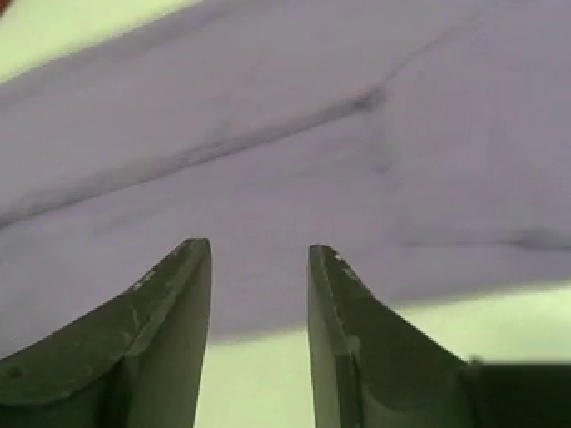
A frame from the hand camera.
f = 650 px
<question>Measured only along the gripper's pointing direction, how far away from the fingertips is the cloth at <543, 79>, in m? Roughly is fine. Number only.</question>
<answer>0.18</answer>
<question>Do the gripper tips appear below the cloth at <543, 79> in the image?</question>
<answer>yes</answer>
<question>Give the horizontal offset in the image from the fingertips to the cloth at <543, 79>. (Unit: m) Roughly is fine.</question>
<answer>0.14 right</answer>
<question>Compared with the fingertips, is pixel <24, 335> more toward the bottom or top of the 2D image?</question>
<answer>bottom</answer>
